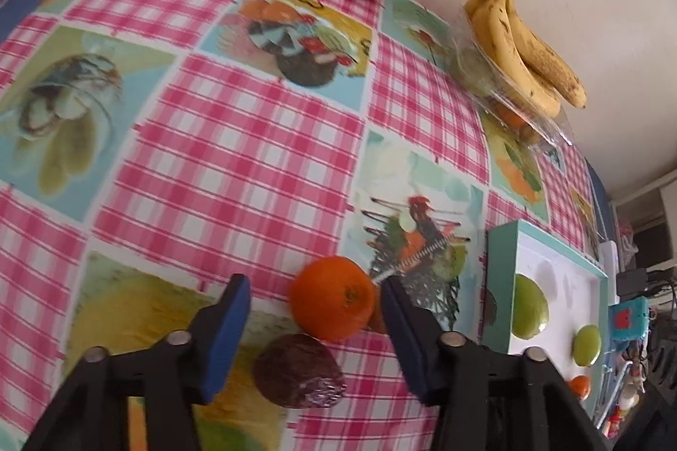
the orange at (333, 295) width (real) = 3.7 centimetres
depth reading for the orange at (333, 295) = 11.7 centimetres
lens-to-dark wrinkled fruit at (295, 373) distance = 10.3 centimetres
